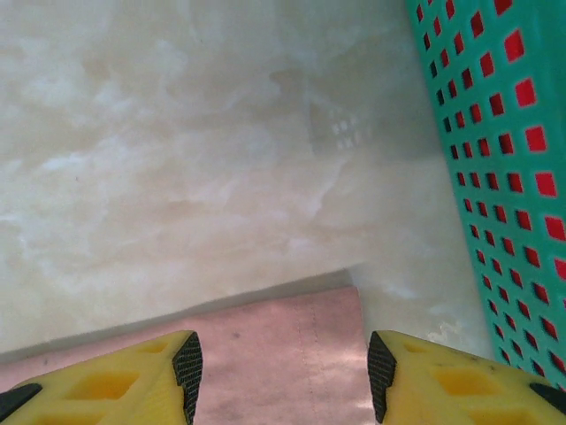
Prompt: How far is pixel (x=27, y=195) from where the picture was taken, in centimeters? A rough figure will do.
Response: roughly 14 centimeters

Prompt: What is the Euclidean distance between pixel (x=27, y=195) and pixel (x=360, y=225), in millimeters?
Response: roughly 141 millimeters

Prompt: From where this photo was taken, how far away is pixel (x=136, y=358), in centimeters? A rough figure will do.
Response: roughly 7 centimeters

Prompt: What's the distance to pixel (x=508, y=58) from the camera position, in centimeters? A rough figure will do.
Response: roughly 8 centimeters

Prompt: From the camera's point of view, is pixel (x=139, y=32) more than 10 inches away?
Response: no

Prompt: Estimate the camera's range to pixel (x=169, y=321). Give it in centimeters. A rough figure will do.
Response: roughly 15 centimeters

